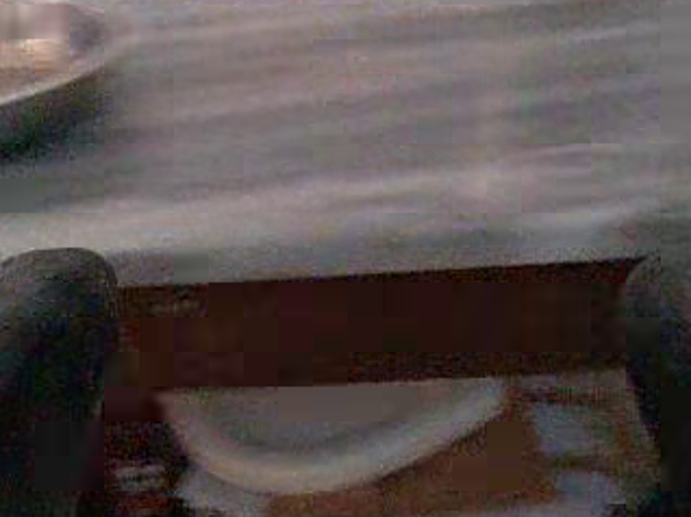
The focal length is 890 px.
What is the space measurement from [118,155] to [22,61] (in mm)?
76

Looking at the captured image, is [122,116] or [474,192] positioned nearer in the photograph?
[474,192]

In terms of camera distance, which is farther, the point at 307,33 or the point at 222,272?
the point at 307,33

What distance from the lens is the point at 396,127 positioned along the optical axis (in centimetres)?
33.2

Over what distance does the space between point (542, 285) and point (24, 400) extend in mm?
213

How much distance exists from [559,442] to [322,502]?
21.9cm

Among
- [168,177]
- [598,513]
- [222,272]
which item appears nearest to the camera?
[222,272]

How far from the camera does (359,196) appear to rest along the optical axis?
295mm

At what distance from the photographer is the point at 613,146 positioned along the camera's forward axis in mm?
307

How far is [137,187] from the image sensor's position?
30.8 cm

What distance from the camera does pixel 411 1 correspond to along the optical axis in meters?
0.45

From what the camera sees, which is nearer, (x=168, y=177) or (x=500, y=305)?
(x=500, y=305)

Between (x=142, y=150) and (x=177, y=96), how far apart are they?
1.81 inches

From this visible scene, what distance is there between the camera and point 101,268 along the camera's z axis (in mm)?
99

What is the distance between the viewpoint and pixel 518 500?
738mm

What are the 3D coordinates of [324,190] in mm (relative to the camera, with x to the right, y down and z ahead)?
(-8, -24, 300)

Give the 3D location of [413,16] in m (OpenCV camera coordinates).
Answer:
(0.033, -0.119, 0.429)

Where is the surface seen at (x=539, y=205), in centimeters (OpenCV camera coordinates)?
(6.2, -1.7, 28.3)

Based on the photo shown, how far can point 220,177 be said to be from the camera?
0.31 m

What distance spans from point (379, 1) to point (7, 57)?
18.8 centimetres

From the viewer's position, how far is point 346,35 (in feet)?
1.35

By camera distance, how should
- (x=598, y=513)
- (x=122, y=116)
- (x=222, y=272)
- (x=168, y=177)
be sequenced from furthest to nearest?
(x=598, y=513) → (x=122, y=116) → (x=168, y=177) → (x=222, y=272)

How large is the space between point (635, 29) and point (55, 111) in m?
0.26
